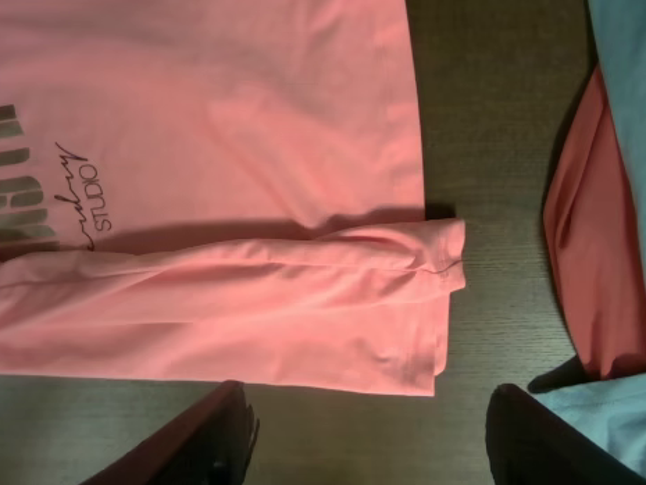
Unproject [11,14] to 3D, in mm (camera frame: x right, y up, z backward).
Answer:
(-185, 137, -287)

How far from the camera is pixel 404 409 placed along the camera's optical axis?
31.2cm

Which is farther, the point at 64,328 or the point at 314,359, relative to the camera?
the point at 64,328

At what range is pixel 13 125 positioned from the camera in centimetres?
30.6

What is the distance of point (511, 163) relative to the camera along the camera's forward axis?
0.847ft

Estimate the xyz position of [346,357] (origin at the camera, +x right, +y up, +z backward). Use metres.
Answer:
(0.016, -0.076, -0.298)

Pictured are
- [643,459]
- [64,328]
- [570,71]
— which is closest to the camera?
[570,71]

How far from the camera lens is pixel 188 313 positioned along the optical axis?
305mm

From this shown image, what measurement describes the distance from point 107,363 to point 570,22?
36.4cm

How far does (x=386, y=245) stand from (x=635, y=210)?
14.4cm

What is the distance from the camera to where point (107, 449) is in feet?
1.20

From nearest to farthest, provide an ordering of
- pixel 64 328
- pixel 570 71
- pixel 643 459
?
pixel 570 71
pixel 643 459
pixel 64 328

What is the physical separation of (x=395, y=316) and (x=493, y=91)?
0.15 metres

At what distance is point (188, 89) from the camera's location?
0.920 feet

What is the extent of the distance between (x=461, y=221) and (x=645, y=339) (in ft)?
0.45

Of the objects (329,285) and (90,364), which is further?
(90,364)

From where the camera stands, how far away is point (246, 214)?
29.5cm

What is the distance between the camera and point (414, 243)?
0.27 m

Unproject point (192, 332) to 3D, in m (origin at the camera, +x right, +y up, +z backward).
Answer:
(-0.087, -0.061, -0.313)

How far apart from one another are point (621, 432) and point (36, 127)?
1.389ft

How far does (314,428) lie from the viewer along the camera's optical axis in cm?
32.8

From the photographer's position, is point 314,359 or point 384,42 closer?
point 384,42

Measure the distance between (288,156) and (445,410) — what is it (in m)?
0.20
